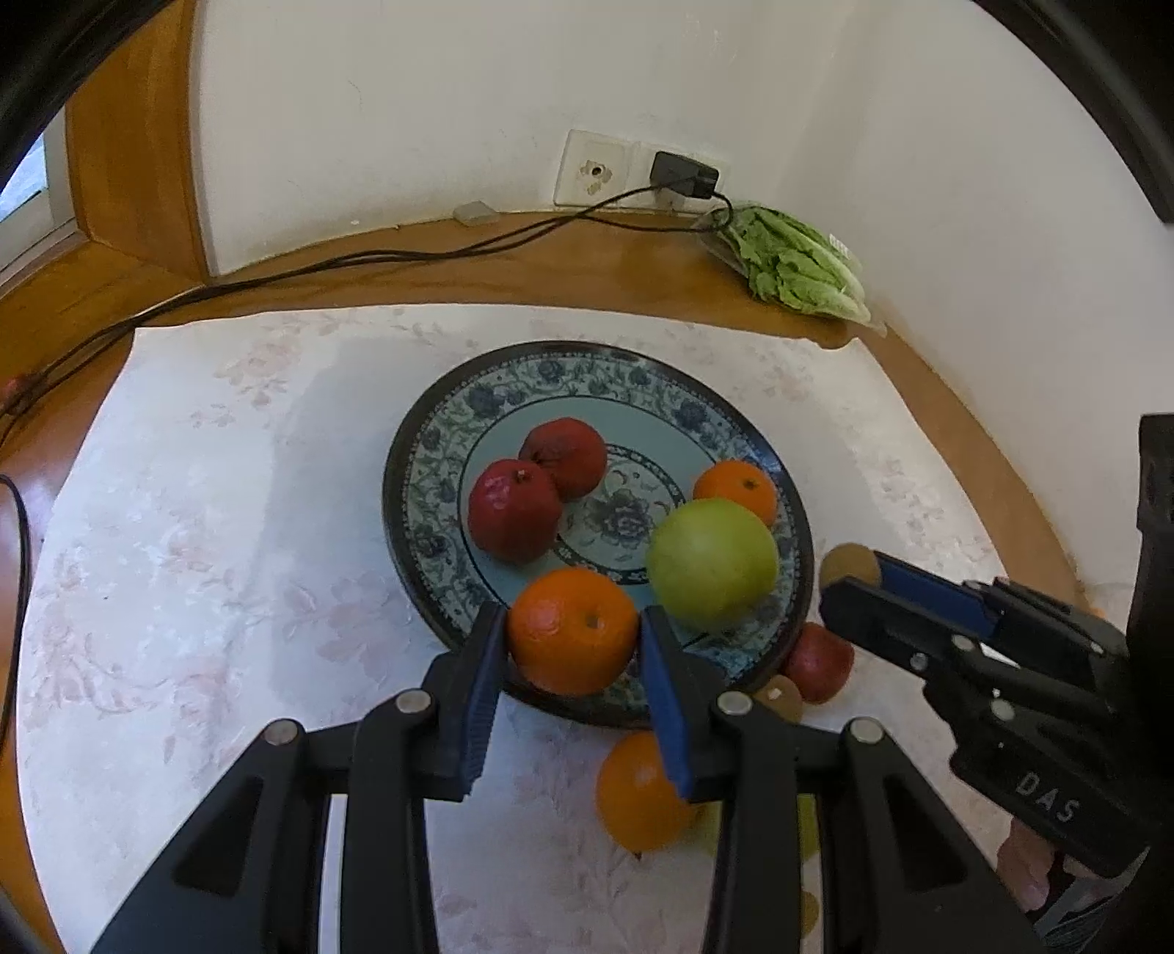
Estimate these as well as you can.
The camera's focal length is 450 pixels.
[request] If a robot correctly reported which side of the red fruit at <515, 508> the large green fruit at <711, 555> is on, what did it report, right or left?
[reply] right
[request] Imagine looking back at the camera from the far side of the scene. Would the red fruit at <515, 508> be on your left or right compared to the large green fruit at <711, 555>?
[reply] right
